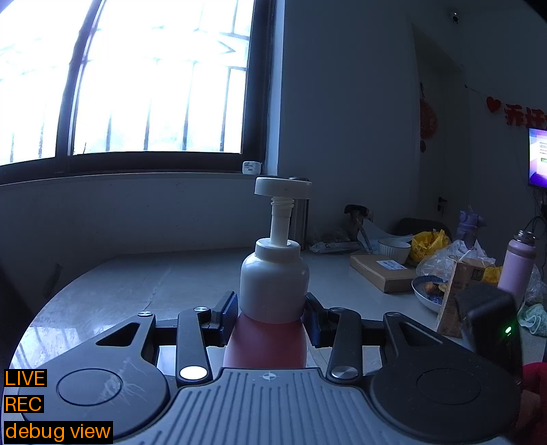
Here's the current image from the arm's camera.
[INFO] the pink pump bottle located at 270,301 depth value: 12.0 centimeters.
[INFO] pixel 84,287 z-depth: 49.0 centimeters.
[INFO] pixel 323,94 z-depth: 95.5 centimeters.
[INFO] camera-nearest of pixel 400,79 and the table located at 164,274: The table located at 164,274.
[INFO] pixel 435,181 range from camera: 183.6 centimeters.
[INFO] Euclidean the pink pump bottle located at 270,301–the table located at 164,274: 59.1 centimeters.
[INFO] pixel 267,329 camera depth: 12.1 centimeters.
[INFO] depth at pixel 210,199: 86.2 centimeters.
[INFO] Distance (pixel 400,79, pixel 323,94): 61.9 centimeters.
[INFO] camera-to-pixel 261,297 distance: 12.1 centimeters.
